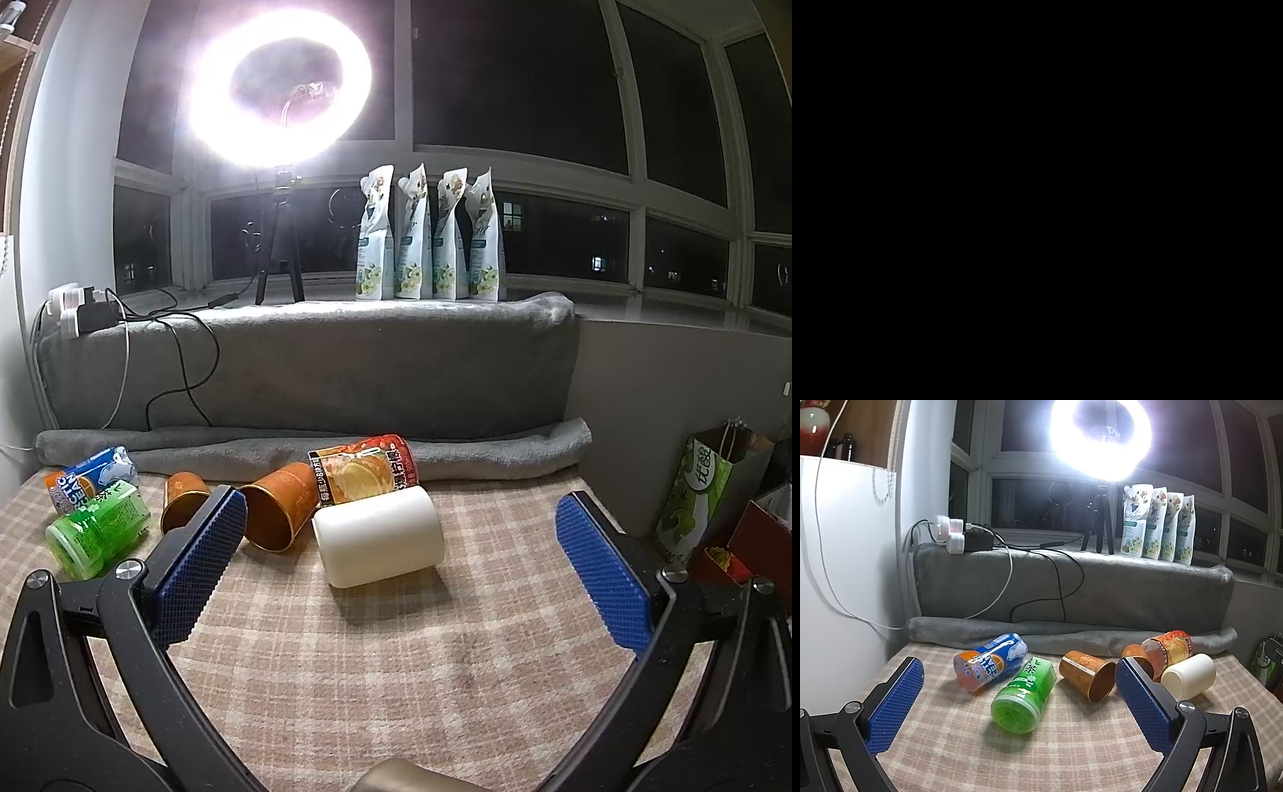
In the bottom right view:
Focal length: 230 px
Question: Q: distance between the checked cloth seen at <1061, 761> and the orange cup seen at <1089, 676>?
[A] 6.7 centimetres [B] 13.6 centimetres
Answer: B

Question: Determine the additional camera distance of the blue-and-orange cup seen at <991, 661> over the checked cloth seen at <1061, 761>.
[A] 11.8 centimetres [B] 6.2 centimetres [C] 1.7 centimetres [D] 3.3 centimetres
Answer: A

Question: For the point at <962, 551> and the orange cup seen at <1089, 676>, how much farther from the camera is the first?
[A] 23.2 centimetres [B] 12.6 centimetres [C] 42.7 centimetres [D] 6.8 centimetres
Answer: B

Question: What is the depth value of the point at <1092, 637>?
[A] 29.5 centimetres [B] 47.1 centimetres
Answer: B

Question: Depth of the green cup seen at <1024, 693> from the viewer?
[A] 27.3 centimetres [B] 47.6 centimetres
Answer: A

Question: If you measured straight from the blue-and-orange cup seen at <991, 661> to the green cup seen at <1024, 693> with a ruler, what would you get?
[A] 9.9 centimetres [B] 20.8 centimetres
Answer: A

